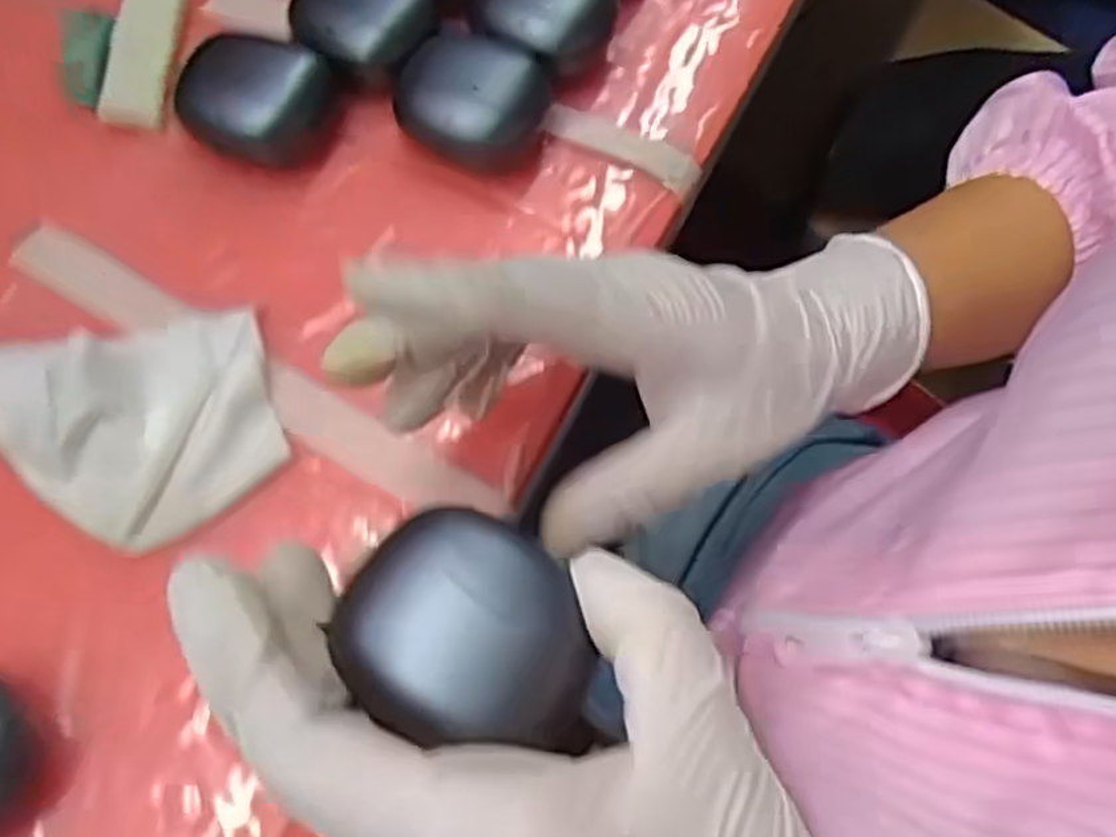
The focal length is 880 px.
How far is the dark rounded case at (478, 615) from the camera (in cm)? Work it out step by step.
Opposite edges: (328, 649), (595, 649)
Physical size ≈ 5.7 cm
Apparent size = 595 - 328 = 267 px
Distance from the camera = focal length · physical size / apparent size = 880 · 5.7 / 267 = 18.8 cm
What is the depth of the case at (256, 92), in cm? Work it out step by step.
Opposite edges: (173, 101), (339, 101)
Physical size ≈ 6.4 cm
Apparent size = 339 - 173 = 166 px
Distance from the camera = focal length · physical size / apparent size = 880 · 6.4 / 166 = 33.9 cm
